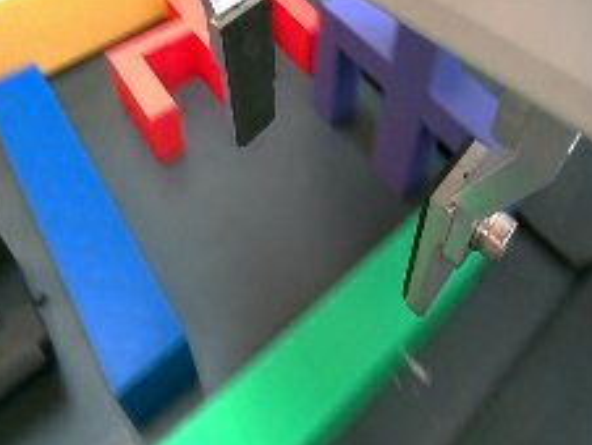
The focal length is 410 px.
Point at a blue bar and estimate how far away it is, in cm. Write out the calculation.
Position in the image: (90, 231)
Edge pixels: (16, 75), (166, 403)
Apparent size = sqrt((166 - 16)^2 + (403 - 75)^2) = 361 px
Physical size: about 19.8 cm
Depth = focal length * physical size / apparent size = 410 * 19.8 / 361 = 22.5 cm
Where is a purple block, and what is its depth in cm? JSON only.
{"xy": [399, 77], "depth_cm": 24.7}
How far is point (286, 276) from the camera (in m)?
0.258
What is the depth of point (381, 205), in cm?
28.7
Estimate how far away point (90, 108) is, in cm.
31.2
